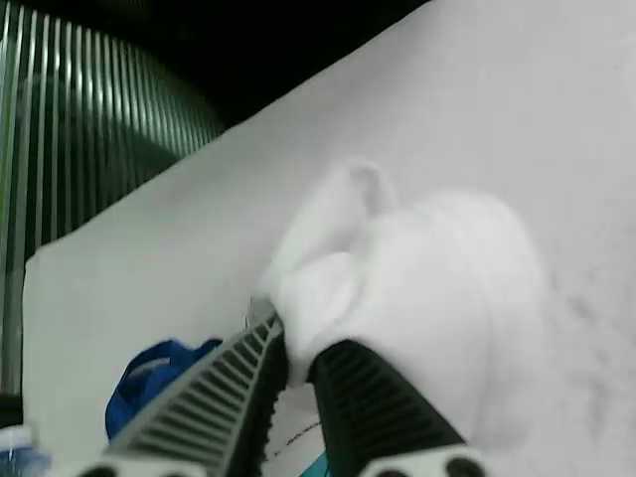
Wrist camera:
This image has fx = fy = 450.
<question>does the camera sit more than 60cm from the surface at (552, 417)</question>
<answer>no</answer>
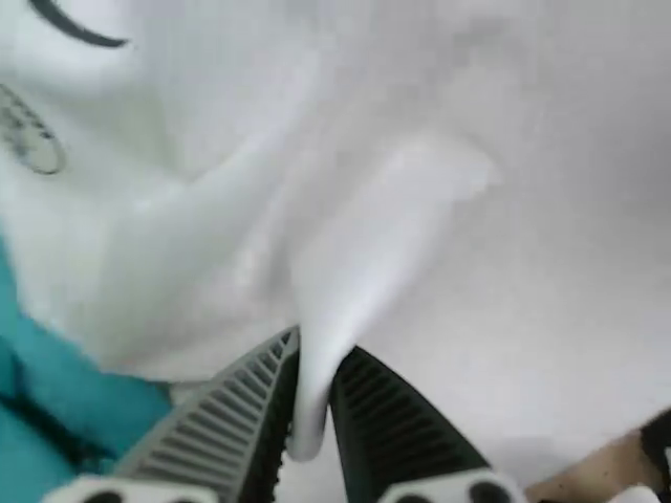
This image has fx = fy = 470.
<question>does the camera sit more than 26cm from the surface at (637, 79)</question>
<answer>no</answer>
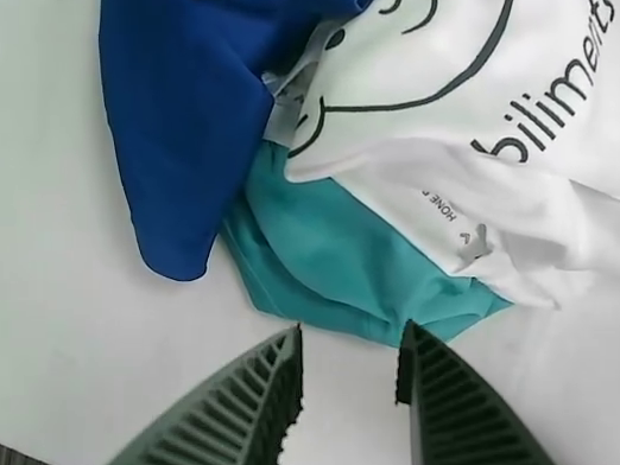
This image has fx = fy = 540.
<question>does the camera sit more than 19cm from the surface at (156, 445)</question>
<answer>no</answer>
